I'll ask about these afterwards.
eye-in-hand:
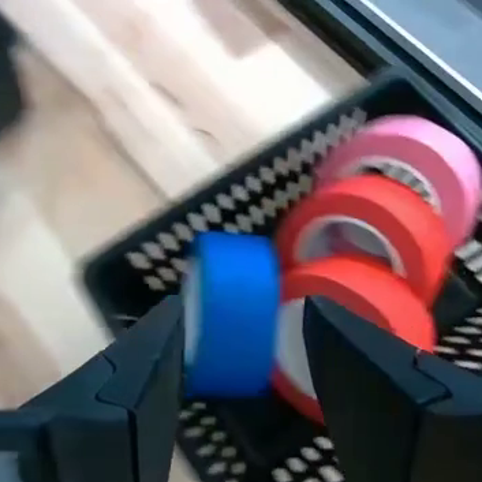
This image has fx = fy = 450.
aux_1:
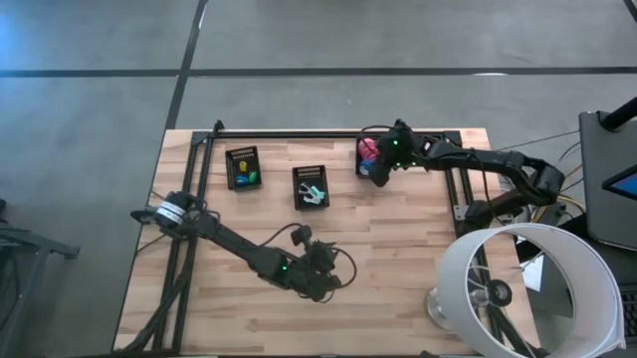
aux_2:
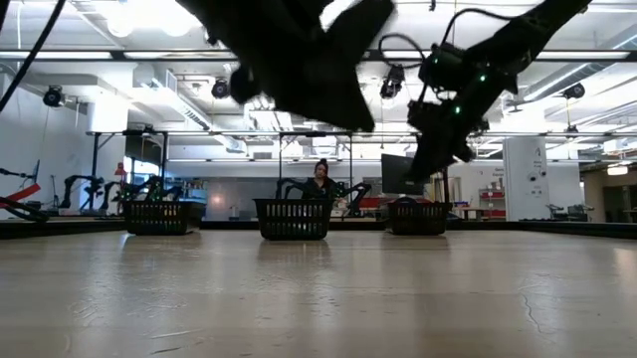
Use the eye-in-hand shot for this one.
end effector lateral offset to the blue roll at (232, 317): 4mm to the left
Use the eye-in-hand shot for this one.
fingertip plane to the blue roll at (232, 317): 29mm
